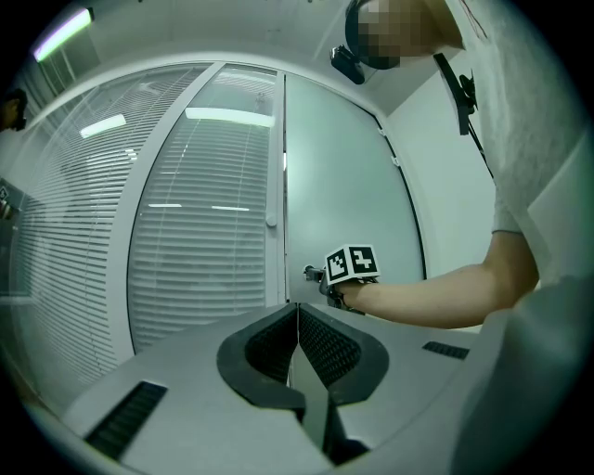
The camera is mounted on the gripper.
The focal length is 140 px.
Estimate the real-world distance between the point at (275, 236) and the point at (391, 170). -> ~90.5cm
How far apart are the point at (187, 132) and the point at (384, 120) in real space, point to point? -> About 170.1cm, straight-line.
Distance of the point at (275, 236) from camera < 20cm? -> No
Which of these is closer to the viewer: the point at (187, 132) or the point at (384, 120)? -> The point at (187, 132) is closer to the camera.
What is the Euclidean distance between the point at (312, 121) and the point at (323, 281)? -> Approximately 76.3cm.
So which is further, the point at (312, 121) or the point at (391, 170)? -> That's the point at (391, 170).
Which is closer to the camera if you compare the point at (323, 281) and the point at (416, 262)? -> The point at (323, 281) is closer to the camera.
